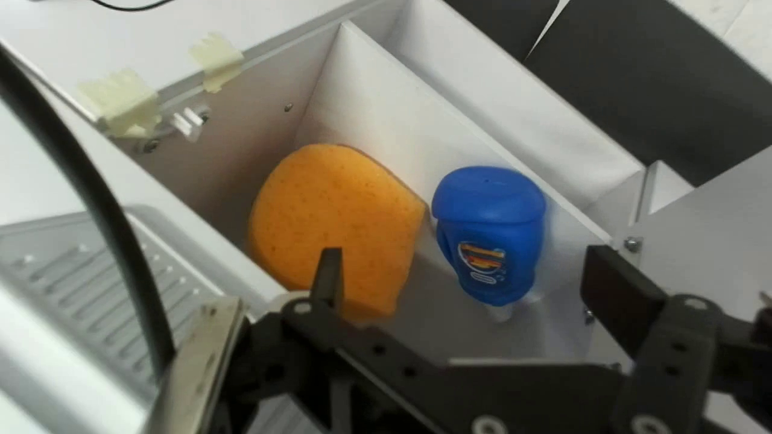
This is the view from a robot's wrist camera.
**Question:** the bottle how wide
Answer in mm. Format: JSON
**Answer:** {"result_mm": 69}

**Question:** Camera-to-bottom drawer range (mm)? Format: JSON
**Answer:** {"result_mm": 326}

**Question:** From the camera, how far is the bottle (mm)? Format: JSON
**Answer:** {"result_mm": 262}

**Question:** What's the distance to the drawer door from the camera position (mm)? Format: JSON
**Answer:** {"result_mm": 199}

